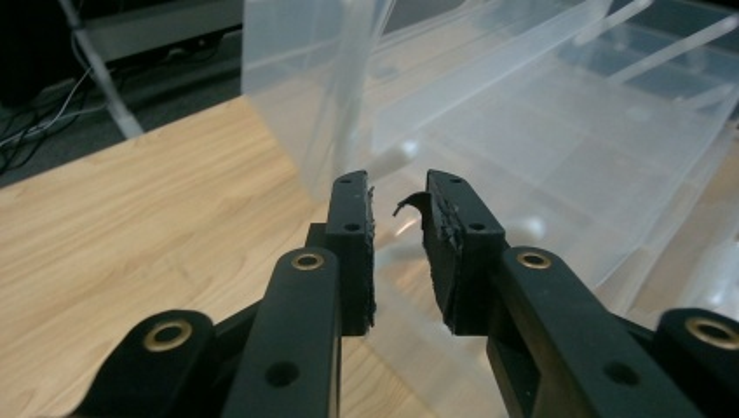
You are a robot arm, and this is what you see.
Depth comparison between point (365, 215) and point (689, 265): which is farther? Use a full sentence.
When point (365, 215) and point (689, 265) are compared by camera distance, the farther is point (689, 265).
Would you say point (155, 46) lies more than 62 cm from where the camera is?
Yes.
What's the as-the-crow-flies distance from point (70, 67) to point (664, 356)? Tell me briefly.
Straight-line distance, point (70, 67) to point (664, 356): 221.8 cm.
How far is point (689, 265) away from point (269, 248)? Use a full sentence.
The straight-line distance between point (689, 265) and point (269, 248) is 38.9 cm.
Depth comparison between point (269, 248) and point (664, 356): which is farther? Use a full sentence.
Of point (269, 248) and point (664, 356), the more remote from the camera is point (269, 248).
